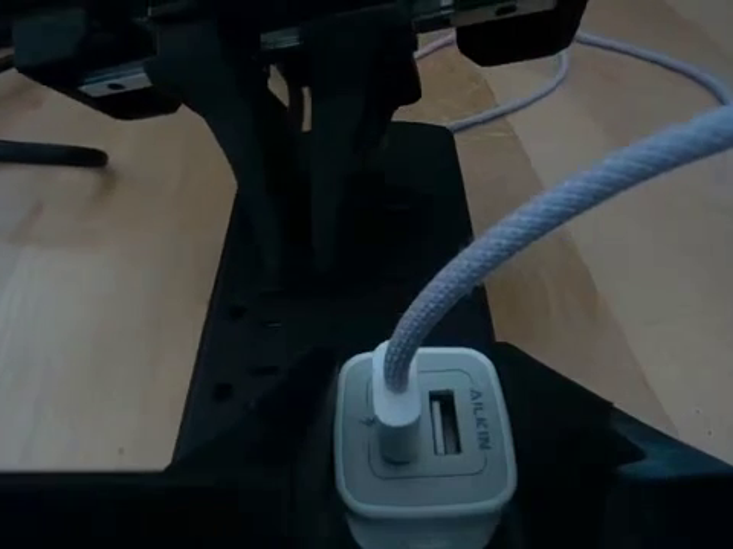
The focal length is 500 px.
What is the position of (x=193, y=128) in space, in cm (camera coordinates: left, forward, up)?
(10.8, 30.6, 9.1)

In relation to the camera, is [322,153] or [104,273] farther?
[104,273]

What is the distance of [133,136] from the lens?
31.0cm

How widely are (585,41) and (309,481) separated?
0.322 metres

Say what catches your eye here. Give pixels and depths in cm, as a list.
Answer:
- small white charger block (425, 432): 8.5 cm

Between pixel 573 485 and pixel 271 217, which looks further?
pixel 271 217

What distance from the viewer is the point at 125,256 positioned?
238 mm

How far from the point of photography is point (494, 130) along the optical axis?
0.258 meters

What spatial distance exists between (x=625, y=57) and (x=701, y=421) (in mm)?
222

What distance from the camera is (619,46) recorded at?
0.949ft

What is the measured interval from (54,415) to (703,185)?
11.09 inches

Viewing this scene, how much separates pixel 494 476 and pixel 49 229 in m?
0.268

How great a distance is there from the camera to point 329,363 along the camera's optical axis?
0.093 m

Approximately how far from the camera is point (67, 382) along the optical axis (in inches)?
7.69

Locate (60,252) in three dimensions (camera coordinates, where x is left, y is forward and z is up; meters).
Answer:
(0.155, 0.248, 0.011)

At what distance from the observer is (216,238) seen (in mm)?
237

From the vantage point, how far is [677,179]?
0.217 m

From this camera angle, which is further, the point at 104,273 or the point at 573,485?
the point at 104,273
